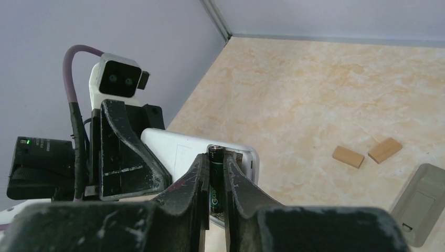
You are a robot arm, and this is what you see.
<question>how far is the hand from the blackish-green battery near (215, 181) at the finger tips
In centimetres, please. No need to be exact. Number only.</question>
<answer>2</answer>
